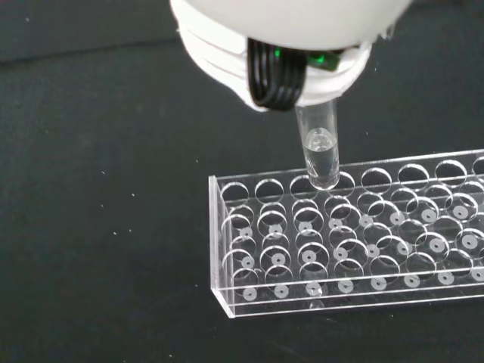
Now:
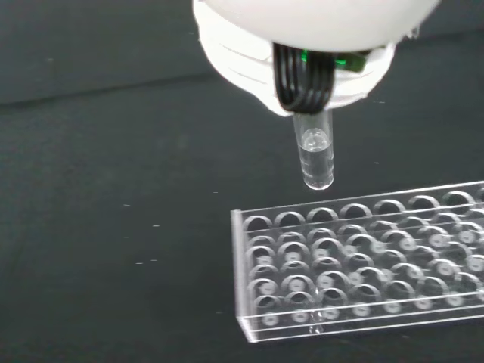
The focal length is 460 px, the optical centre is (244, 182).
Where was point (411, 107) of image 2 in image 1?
[407, 74]
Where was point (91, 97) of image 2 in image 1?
[69, 58]
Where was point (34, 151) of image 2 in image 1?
[6, 114]
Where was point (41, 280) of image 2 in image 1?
[7, 248]
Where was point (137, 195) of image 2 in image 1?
[112, 162]
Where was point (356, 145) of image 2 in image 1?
[347, 113]
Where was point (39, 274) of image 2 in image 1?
[6, 242]
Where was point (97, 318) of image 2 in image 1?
[64, 288]
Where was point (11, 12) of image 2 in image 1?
out of view
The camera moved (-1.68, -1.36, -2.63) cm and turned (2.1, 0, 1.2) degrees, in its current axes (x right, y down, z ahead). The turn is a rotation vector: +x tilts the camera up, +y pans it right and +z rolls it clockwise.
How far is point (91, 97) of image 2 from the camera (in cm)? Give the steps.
Match in image 1: (69, 58)
Lens distortion: small
With the camera's turn undone = (69, 58) rotated by (-2.1, 0, -1.2) degrees = (68, 80)
Disparity in x = 68 - 91 = -23 px
Pixels from centre = 68 - 244 = -176 px
Depth = (focal length · move right - pixels from centre · move ahead) / disparity = (460 · (-1.68) - (-176) · (-2.63)) / (-23) = (-772.8 - 462.88) / (-23) = -1235.68 / (-23) = 53.7 cm
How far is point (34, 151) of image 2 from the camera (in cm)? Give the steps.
Match in image 1: (6, 114)
Lens distortion: small
With the camera's turn undone = (6, 114) rotated by (-2.1, 0, -1.2) degrees = (6, 136)
Disparity in x = 6 - 34 = -28 px
Pixels from centre = 6 - 244 = -238 px
Depth = (focal length · move right - pixels from centre · move ahead) / disparity = (460 · (-1.68) - (-238) · (-2.63)) / (-28) = (-772.8 - 625.94) / (-28) = -1398.74 / (-28) = 50.0 cm
